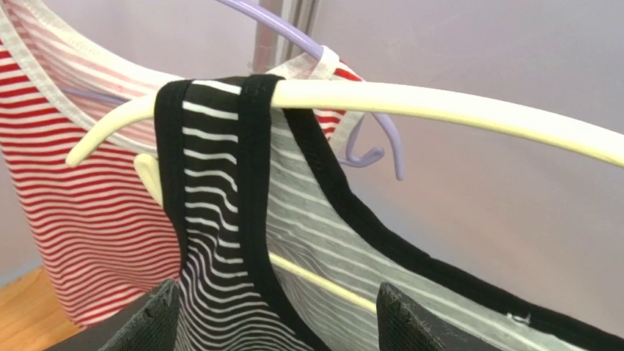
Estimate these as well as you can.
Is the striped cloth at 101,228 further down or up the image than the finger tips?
up
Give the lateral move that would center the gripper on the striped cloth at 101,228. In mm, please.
left by 176 millimetres
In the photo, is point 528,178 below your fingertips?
no
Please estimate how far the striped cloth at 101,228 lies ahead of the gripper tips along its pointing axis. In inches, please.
8.7 inches
